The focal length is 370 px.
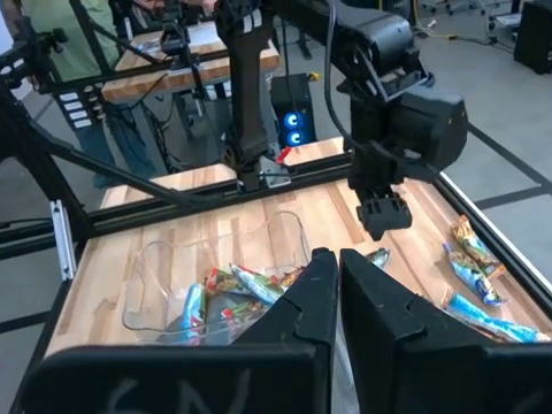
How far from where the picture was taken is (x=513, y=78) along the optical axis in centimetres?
301.7

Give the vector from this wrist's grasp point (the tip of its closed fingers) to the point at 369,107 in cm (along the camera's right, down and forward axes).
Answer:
(8.0, -12.4, 28.5)

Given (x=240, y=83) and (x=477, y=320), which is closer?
(x=477, y=320)

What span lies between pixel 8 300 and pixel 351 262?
7.773 ft

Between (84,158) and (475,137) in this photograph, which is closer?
(84,158)

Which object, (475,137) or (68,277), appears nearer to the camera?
(68,277)

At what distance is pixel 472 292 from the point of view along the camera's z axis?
53.4cm

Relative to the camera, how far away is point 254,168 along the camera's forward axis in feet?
2.613

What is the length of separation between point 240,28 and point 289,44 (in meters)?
4.694

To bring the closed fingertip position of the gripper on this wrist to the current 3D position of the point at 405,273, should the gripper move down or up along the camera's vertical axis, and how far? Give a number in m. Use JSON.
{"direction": "down", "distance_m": 0.089}

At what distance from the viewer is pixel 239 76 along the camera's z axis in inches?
24.16

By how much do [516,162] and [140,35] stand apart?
7.992 ft

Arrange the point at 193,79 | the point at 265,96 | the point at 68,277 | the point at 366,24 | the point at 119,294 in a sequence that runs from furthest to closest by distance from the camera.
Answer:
the point at 265,96, the point at 193,79, the point at 68,277, the point at 119,294, the point at 366,24

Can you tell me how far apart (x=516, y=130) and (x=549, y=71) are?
114.3cm

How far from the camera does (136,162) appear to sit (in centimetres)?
197.2

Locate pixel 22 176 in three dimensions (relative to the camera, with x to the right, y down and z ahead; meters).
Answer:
(-1.956, -0.238, 3.063)

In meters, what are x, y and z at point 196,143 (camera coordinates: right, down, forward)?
(-0.572, -0.464, 2.776)

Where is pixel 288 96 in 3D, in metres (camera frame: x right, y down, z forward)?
(0.073, -0.639, 2.154)

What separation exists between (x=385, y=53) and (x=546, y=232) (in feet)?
5.758

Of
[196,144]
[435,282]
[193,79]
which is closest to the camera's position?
[435,282]

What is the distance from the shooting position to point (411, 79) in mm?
384

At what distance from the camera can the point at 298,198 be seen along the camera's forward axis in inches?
31.50

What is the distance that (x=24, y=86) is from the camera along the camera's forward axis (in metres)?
1.837

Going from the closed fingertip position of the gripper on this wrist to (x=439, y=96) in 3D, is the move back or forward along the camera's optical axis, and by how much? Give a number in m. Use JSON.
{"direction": "forward", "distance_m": 0.248}

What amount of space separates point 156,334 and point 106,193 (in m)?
0.475

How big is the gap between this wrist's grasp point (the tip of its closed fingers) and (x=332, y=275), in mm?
24

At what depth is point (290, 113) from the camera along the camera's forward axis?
214.2cm
